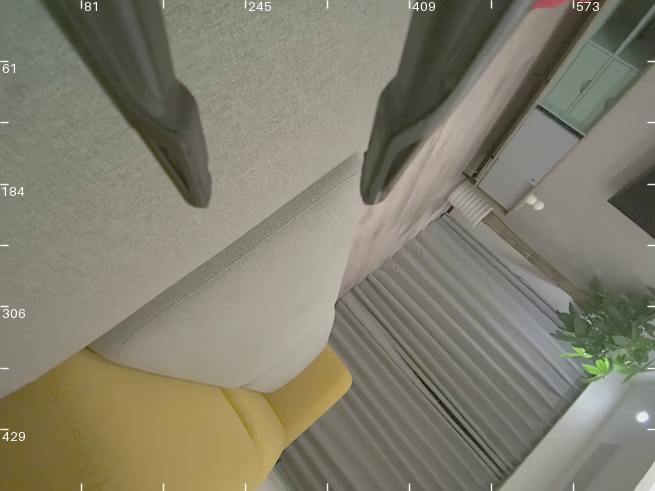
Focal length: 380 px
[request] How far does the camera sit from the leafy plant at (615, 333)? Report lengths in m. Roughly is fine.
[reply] 2.9
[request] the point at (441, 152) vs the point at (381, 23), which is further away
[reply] point at (441, 152)
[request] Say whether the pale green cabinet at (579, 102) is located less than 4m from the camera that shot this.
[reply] Yes
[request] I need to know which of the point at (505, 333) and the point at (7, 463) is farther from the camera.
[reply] point at (505, 333)
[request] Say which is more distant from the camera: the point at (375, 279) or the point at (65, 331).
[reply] point at (375, 279)
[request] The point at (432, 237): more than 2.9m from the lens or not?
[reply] Yes
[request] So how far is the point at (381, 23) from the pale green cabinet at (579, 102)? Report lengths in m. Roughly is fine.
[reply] 2.3
